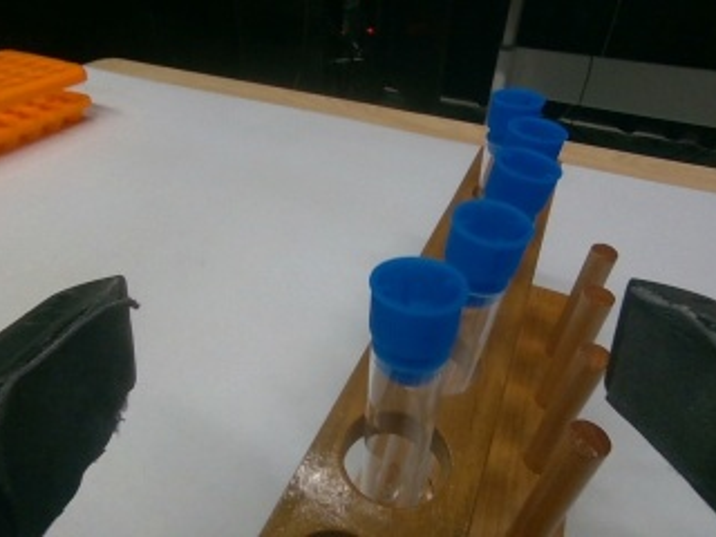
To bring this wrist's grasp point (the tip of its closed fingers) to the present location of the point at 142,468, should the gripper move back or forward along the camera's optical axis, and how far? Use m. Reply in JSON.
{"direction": "forward", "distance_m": 0.072}

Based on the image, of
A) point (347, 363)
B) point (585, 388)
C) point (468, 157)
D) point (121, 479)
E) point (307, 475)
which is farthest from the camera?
point (468, 157)

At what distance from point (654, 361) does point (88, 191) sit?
1.227ft

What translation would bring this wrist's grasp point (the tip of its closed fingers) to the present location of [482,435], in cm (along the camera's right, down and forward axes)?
(2.7, 3.0, -0.4)

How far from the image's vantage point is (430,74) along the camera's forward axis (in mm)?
1727

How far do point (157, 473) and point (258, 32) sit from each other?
1567mm

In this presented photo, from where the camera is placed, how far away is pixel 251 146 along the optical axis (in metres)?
0.416

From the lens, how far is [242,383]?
0.718 ft

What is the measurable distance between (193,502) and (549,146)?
0.555ft

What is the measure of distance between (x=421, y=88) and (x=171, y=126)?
1522 mm

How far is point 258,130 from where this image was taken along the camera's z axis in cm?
44.2

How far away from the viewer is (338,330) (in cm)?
24.9

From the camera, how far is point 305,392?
0.713 feet

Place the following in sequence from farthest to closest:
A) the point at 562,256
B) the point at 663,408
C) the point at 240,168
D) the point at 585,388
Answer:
the point at 240,168, the point at 562,256, the point at 585,388, the point at 663,408

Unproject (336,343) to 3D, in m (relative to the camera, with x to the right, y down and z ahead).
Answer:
(-0.011, 0.037, 0.242)

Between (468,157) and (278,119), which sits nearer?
(468,157)

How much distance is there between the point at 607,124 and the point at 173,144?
196.0cm

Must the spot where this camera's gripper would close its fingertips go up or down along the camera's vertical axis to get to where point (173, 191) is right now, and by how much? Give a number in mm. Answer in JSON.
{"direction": "up", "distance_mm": 64}

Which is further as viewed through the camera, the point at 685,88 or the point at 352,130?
the point at 685,88

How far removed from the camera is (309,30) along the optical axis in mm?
1495

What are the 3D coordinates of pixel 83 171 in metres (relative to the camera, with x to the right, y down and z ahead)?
(-0.219, -0.078, 0.371)

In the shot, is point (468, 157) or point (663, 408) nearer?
point (663, 408)

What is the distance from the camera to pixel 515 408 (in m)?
0.199

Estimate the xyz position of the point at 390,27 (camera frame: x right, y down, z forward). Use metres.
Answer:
(0.128, -0.982, 1.992)

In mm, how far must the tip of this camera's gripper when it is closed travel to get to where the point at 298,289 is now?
163

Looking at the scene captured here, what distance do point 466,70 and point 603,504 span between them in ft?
6.773

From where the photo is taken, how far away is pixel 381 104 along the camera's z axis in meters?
2.166
